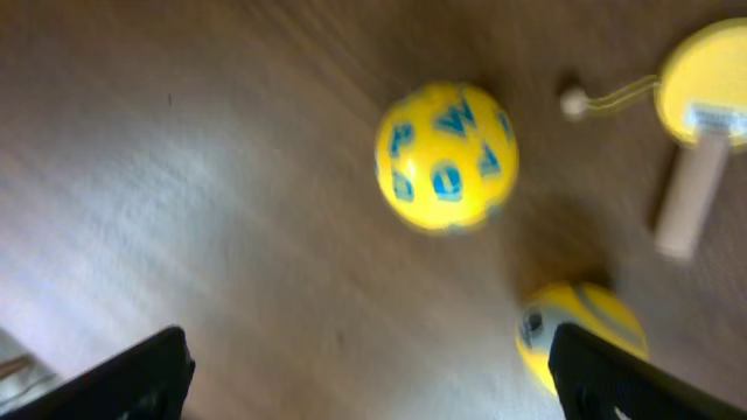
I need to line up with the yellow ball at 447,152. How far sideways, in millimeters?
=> 29 mm right
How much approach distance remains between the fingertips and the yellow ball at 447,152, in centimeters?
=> 7.3 cm
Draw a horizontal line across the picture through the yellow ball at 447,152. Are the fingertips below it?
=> yes
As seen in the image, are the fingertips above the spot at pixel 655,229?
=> no
